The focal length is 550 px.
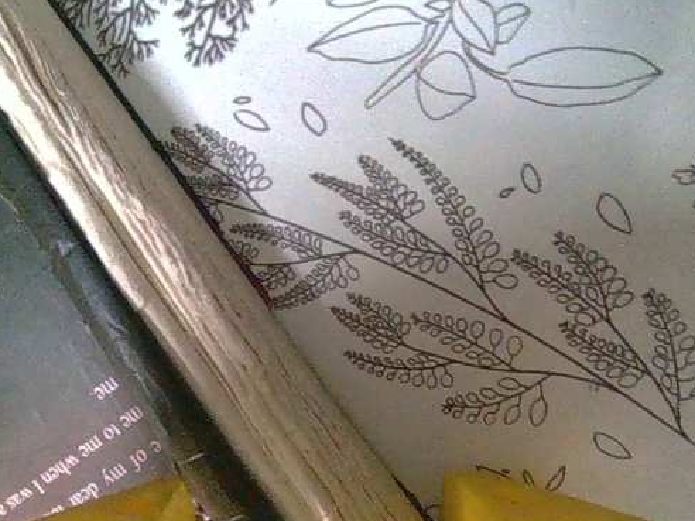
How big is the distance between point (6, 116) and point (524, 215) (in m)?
0.081

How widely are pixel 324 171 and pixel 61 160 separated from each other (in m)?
0.040

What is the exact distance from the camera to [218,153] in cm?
9.1

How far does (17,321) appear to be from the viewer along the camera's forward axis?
0.304 ft

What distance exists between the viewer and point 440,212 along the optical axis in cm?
8.8

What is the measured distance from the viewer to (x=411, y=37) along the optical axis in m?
0.085

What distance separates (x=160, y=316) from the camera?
0.263 feet

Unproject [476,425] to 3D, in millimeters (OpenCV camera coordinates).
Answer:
(21, 27, 91)

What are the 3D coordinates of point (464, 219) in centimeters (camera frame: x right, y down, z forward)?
(1.8, -0.6, 8.7)

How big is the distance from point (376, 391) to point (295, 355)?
0.049 ft

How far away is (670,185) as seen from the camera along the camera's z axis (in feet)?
0.271

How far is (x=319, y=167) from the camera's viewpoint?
0.089 metres

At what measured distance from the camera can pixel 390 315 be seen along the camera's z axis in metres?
0.091

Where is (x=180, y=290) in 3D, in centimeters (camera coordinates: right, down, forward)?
(-2.5, 0.4, 8.1)

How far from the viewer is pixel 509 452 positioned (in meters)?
0.091

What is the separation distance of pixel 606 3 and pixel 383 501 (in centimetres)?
8.1

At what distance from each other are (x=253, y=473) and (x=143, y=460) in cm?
2.4

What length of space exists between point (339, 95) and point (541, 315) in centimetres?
4.7
